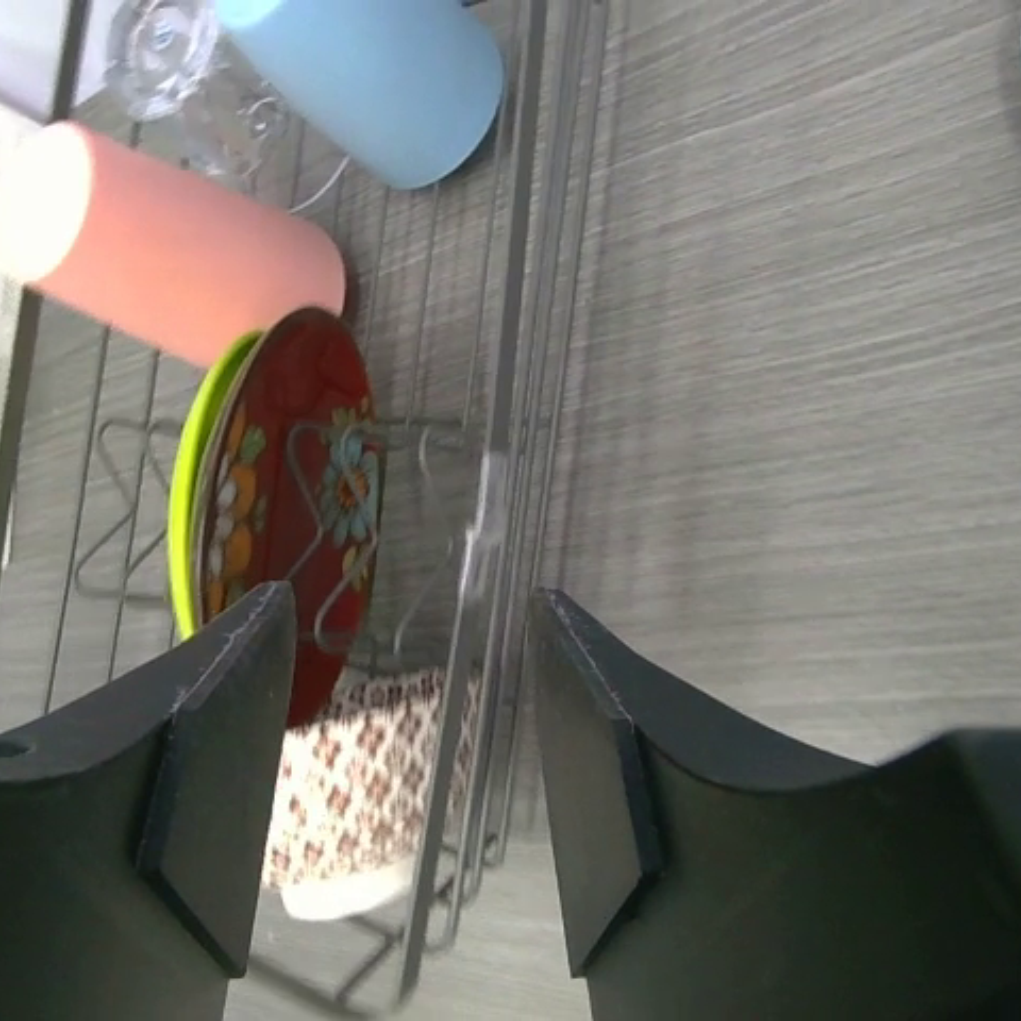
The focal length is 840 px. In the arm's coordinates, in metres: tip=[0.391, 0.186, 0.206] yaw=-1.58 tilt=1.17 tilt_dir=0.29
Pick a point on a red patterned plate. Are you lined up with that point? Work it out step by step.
Red patterned plate: pixel (294, 490)
Spot straight below the gripper: (716, 646)
Gap right in the picture ≈ -0.118 m
Gap up in the picture ≈ 0.054 m
Picture right, in the arm's axes = (cos(yaw), sin(yaw)) = (cos(-1.58), sin(-1.58)) = (-0.009, -1.000)
Picture up, in the arm's axes = (-sin(yaw), cos(yaw)) = (1.000, -0.009)
Move = gap right × picture right + gap up × picture up = -0.118 × (-0.009, -1.000) + 0.054 × (1.000, -0.009) = (0.055, 0.118) m
New position = tip + move = (0.391, 0.186) + (0.055, 0.118) = (0.446, 0.304) m
Length of the move = √(0.055² + 0.118²) = 0.130 m
Lined up (within 0.02 m)? 0.130 ≥ 0.02, so no
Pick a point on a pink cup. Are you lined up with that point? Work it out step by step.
Pink cup: pixel (160, 254)
Spot straight below the gripper: (716, 646)
Gap right in the picture ≈ -0.159 m
Gap up in the picture ≈ 0.146 m
Picture right, in the arm's axes = (cos(yaw), sin(yaw)) = (cos(-1.58), sin(-1.58)) = (-0.009, -1.000)
Picture up, in the arm's axes = (-sin(yaw), cos(yaw)) = (1.000, -0.009)
Move = gap right × picture right + gap up × picture up = -0.159 × (-0.009, -1.000) + 0.146 × (1.000, -0.009) = (0.147, 0.158) m
New position = tip + move = (0.391, 0.186) + (0.147, 0.158) = (0.538, 0.344) m
Length of the move = √(0.147² + 0.158²) = 0.216 m
Lined up (within 0.02 m)? 0.216 ≥ 0.02, so no
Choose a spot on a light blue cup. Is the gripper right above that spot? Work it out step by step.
Light blue cup: pixel (398, 79)
Spot straight below the gripper: (716, 646)
Gap right in the picture ≈ -0.078 m
Gap up in the picture ≈ 0.210 m
Picture right, in the arm's axes = (cos(yaw), sin(yaw)) = (cos(-1.58), sin(-1.58)) = (-0.009, -1.000)
Picture up, in the arm's axes = (-sin(yaw), cos(yaw)) = (1.000, -0.009)
Move = gap right × picture right + gap up × picture up = -0.078 × (-0.009, -1.000) + 0.210 × (1.000, -0.009) = (0.211, 0.076) m
New position = tip + move = (0.391, 0.186) + (0.211, 0.076) = (0.602, 0.262) m
Length of the move = √(0.211² + 0.076²) = 0.224 m
Lined up (within 0.02 m)? 0.224 ≥ 0.02, so no
